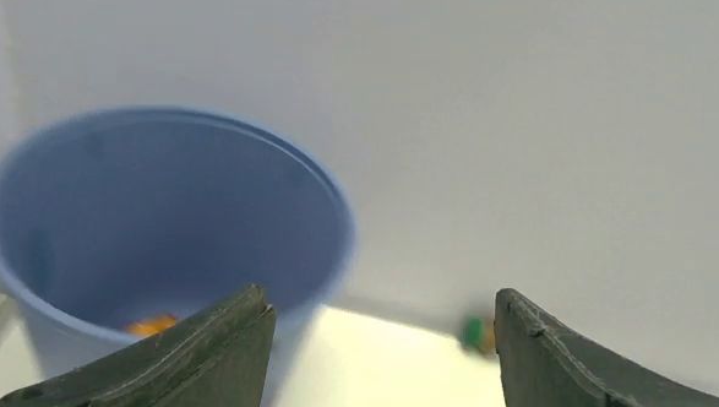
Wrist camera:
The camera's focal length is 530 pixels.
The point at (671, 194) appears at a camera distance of 56.3 cm.
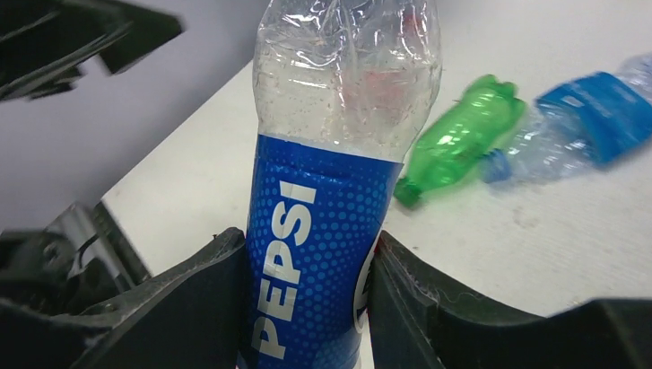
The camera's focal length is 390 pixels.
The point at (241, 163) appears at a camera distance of 58.5 cm.
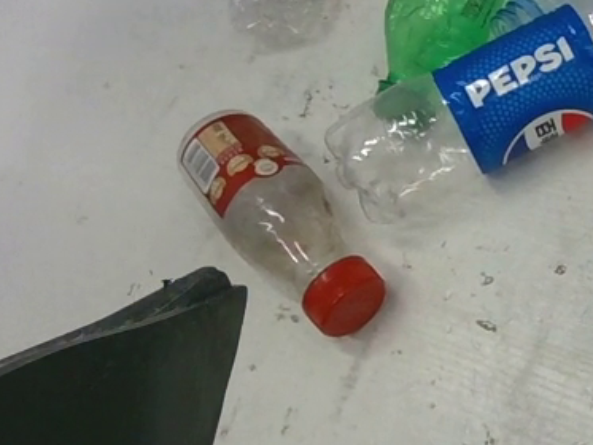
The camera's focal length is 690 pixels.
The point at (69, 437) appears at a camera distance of 9.0 cm.
